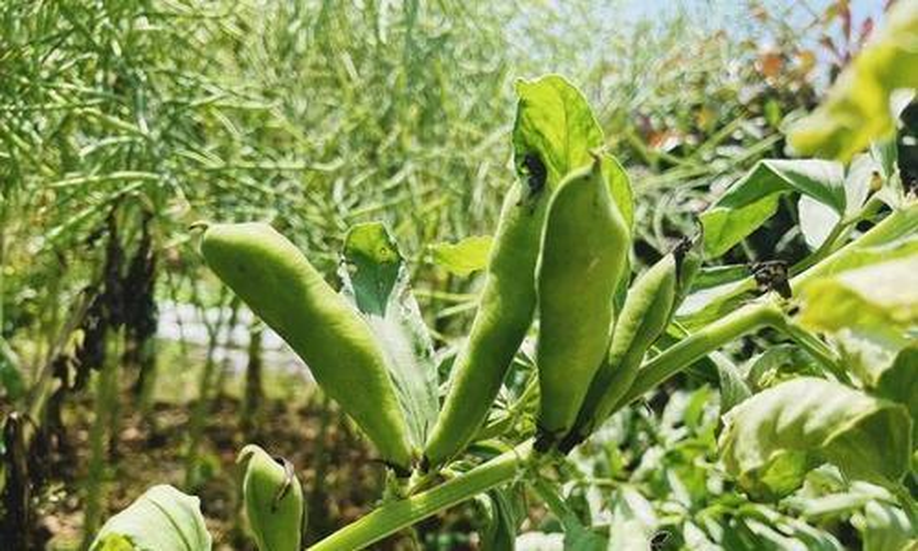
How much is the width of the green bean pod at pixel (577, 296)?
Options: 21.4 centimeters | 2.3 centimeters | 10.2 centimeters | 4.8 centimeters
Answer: 2.3 centimeters
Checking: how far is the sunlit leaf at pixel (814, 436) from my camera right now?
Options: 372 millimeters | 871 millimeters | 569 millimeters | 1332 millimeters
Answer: 569 millimeters
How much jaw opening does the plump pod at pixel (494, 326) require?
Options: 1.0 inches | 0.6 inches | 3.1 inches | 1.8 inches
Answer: 0.6 inches
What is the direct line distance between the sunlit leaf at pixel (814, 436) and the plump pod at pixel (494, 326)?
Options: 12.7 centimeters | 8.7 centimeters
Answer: 12.7 centimeters
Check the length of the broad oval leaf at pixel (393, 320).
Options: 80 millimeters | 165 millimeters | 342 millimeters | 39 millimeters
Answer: 80 millimeters
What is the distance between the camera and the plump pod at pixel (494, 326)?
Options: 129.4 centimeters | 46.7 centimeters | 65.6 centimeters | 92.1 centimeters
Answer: 65.6 centimeters
